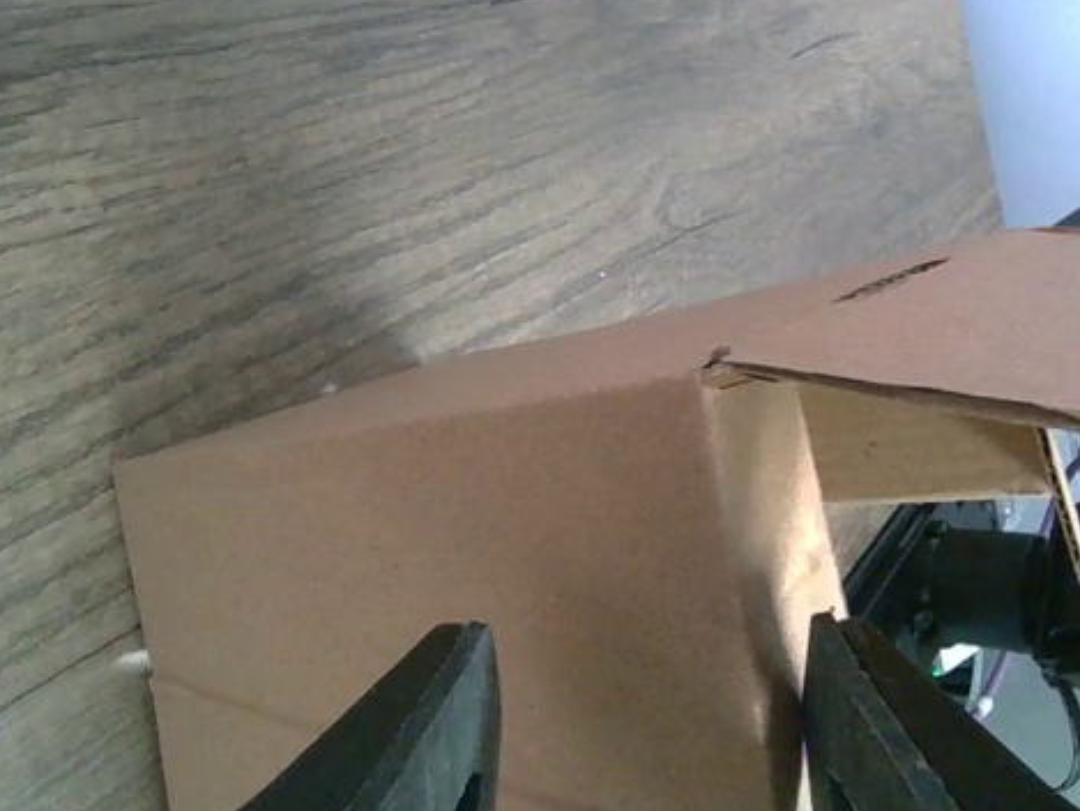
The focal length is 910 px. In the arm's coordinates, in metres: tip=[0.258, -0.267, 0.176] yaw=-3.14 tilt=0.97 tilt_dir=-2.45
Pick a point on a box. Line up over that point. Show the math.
Box: at (604, 496)
Where the gripper would land: (137, 563)
Gap right in the picture ≈ 0.004 m
Gap up in the picture ≈ 0.018 m
Picture right, in the arm's axes = (cos(yaw), sin(yaw)) = (cos(-3.14), sin(-3.14)) = (-1.000, -0.002)
Picture up, in the arm's axes = (-sin(yaw), cos(yaw)) = (0.002, -1.000)
Move = gap right × picture right + gap up × picture up = 0.004 × (-1.000, -0.002) + 0.018 × (0.002, -1.000) = (-0.004, -0.018) m
Target = tip + move = (0.258, -0.267) + (-0.004, -0.018) = (0.254, -0.285) m
Distance to move = √((-0.004)² + (-0.018)²) = 0.018 m
Lined up to begin with (within 0.02 m)? 0.018 < 0.02, so yes
